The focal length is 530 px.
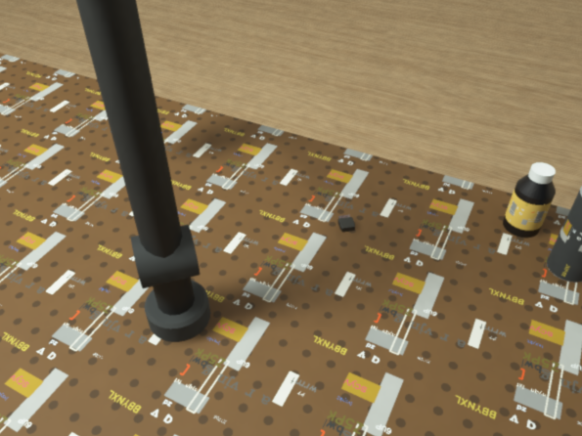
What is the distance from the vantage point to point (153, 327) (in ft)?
2.086

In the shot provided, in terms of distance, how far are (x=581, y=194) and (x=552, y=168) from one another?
0.089 m

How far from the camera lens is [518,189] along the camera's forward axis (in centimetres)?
74.6

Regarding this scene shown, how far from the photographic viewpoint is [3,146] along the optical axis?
95.6 cm

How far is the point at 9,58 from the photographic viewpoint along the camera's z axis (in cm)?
122.0

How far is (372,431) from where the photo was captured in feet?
1.852

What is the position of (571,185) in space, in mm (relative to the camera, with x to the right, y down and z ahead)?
(1202, -140, 2336)

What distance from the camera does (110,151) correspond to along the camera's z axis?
3.095 feet

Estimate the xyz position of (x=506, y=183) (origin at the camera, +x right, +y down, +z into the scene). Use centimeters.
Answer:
(92.9, -15.0, 234.7)

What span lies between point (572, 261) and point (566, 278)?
0.030 m

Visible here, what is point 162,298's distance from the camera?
61.4 centimetres

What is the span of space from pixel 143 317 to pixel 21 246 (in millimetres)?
241

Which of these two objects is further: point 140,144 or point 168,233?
point 168,233

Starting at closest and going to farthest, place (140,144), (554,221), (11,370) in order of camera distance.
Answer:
(140,144) < (11,370) < (554,221)

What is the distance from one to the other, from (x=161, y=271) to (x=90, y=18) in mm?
267

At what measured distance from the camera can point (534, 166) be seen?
733 mm

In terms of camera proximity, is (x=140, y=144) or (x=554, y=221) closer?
(x=140, y=144)

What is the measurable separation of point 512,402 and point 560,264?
0.212 metres

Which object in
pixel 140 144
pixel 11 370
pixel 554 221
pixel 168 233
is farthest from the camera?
pixel 554 221

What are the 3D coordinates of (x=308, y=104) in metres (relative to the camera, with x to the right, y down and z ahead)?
(0.090, -0.606, 2.849)

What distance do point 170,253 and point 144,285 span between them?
4.8cm

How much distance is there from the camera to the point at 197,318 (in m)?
0.633
